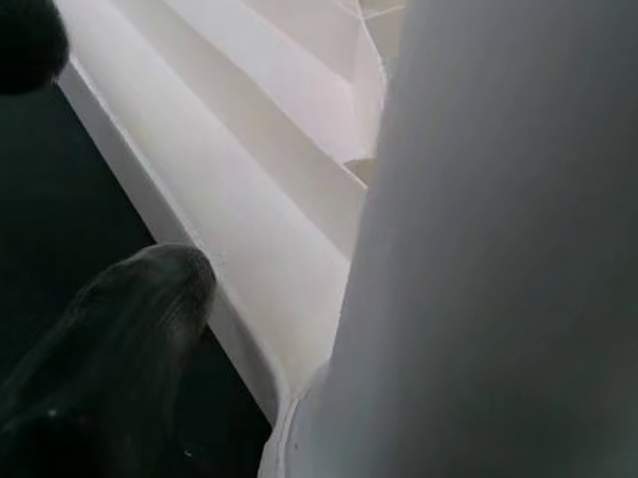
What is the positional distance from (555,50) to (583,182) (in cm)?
2.4

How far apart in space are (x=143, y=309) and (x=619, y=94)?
60 millimetres

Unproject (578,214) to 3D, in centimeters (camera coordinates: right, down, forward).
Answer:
(3.1, -0.3, 6.6)

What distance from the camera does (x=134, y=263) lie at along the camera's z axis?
0.299 ft

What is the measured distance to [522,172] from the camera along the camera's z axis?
0.065m

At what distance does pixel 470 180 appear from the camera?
0.226ft

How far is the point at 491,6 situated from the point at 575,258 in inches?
1.42

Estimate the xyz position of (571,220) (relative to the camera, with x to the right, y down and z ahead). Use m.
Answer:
(0.031, -0.002, 0.067)

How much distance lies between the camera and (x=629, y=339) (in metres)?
0.075

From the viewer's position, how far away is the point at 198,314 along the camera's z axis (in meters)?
0.088

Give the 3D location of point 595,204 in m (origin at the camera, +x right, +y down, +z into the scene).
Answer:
(0.033, -0.004, 0.064)

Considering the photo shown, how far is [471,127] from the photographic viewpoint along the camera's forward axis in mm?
64

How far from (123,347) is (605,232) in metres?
0.060

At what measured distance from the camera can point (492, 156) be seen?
65 mm

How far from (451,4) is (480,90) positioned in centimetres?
1.0

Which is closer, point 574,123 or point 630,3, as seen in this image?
point 630,3

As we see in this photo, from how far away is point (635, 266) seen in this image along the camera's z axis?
0.067 meters

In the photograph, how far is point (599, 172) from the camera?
0.201ft
